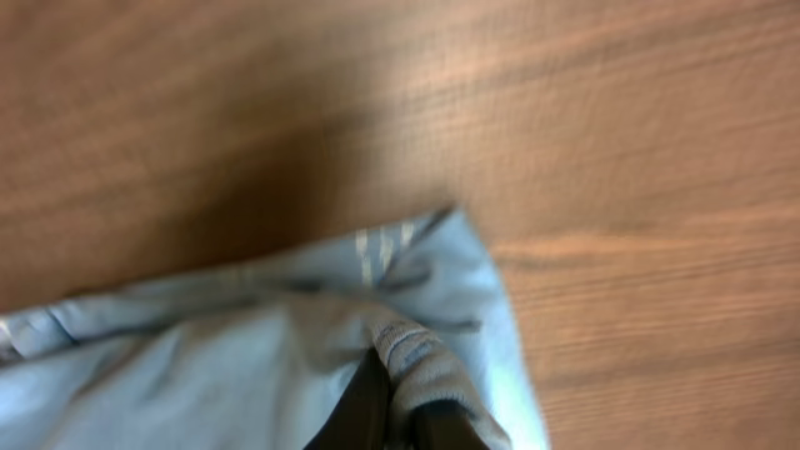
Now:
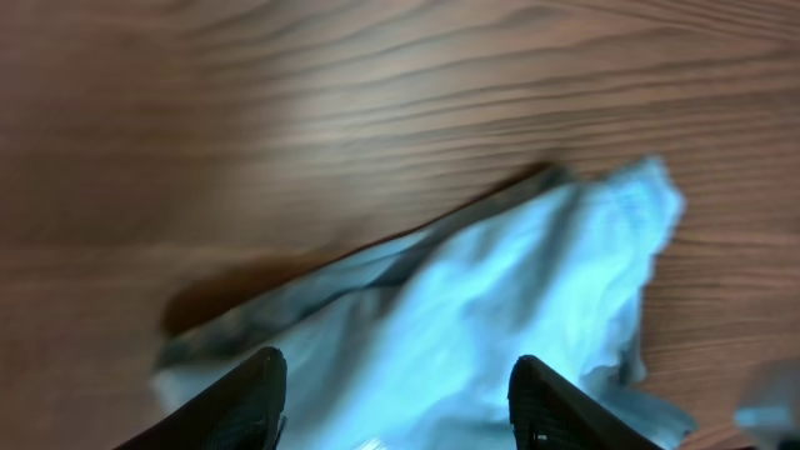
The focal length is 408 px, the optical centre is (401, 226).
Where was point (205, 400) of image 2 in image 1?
on the gripper
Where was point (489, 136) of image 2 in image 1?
[342, 133]
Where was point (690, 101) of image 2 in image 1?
[662, 25]
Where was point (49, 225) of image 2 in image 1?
out of view
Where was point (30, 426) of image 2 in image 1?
out of view
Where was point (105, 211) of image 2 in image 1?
out of view
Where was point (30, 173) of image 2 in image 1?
out of view
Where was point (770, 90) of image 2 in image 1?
out of view
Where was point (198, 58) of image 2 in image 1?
out of view
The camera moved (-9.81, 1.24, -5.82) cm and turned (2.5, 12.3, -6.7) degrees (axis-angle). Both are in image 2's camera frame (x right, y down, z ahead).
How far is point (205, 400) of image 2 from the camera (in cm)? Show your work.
Match in image 1: it moves with the camera, so can't triangulate
Depth ≈ 6.6 cm
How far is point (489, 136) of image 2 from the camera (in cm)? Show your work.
Match in image 1: (342, 133)
Lens distortion: small
With the camera's turn undone = (342, 133) rotated by (-2.5, -12.3, 6.7) degrees = (261, 135)
Disparity in x = 261 - 489 = -228 px
Pixels from centre = 261 - 401 = -140 px
Depth = (focal length · move right - pixels from centre · move ahead) / disparity = (408 · (-9.81) - (-140) · (-5.82)) / (-228) = (-4002.48 - 814.8) / (-228) = -4817.28 / (-228) = 21.1 cm
